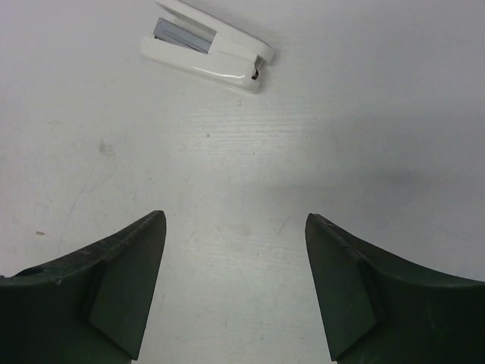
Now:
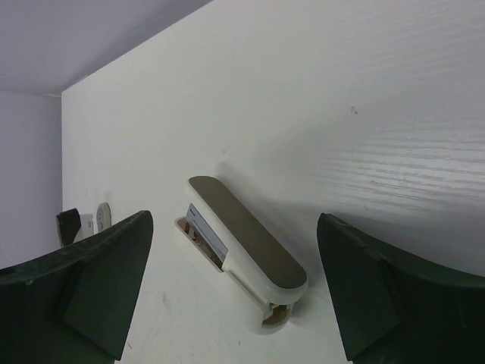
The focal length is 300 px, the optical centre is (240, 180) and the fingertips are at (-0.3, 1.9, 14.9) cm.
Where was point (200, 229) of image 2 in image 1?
[174, 34]
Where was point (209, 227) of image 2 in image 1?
[188, 28]
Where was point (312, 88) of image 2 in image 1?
out of view
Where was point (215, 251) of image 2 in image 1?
[195, 47]
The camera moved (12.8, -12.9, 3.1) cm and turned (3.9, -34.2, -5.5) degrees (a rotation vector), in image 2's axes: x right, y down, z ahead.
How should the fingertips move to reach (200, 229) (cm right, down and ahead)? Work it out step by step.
Same point in image 1: (174, 34)
Lens distortion: small
Corrected for the turn = (174, 34) rotated by (-3.9, 34.2, 5.5) degrees = (373, 54)
Disparity in y = 54 - 229 = -175 px
Pixels from centre = 54 - 180 = -126 px
Depth = (focal length · move down - pixels from centre · move ahead) / disparity = (300 · (-12.9) - (-126) · 3.1) / (-175) = (-3870 - (-390.6)) / (-175) = -3479.4 / (-175) = 19.9 cm
Right of the camera = (x - centre x) · depth / focal length = (200 - 240) · 19.9 / 300 = -2.7 cm
Down from the camera = (y - centre y) · depth / focal length = (229 - 180) · 19.9 / 300 = 3.3 cm
From the fingertips = (right, down, depth) - fingertips = (-2.7, 3.3, 19.9) - (-0.3, 1.9, 14.9) = (-2.4, 1.4, 5.0) cm
If I closed now, would that point be between the fingertips? no
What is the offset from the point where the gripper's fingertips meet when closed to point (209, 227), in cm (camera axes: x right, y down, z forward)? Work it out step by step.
Same point in image 1: (188, 28)
Lens distortion: small
Corrected for the turn = (188, 28) rotated by (-3.9, 34.2, 5.5) degrees = (390, 45)
Disparity in y = 45 - 227 = -182 px
Pixels from centre = 45 - 180 = -135 px
Depth = (focal length · move down - pixels from centre · move ahead) / disparity = (300 · (-12.9) - (-135) · 3.1) / (-182) = (-3870 - (-418.5)) / (-182) = -3451.5 / (-182) = 19.0 cm
Right of the camera = (x - centre x) · depth / focal length = (209 - 240) · 19.0 / 300 = -2.0 cm
Down from the camera = (y - centre y) · depth / focal length = (227 - 180) · 19.0 / 300 = 3.0 cm
From the fingertips = (right, down, depth) - fingertips = (-2.0, 3.0, 19.0) - (-0.3, 1.9, 14.9) = (-1.7, 1.1, 4.1) cm
If I closed now, would that point be between the fingertips? no
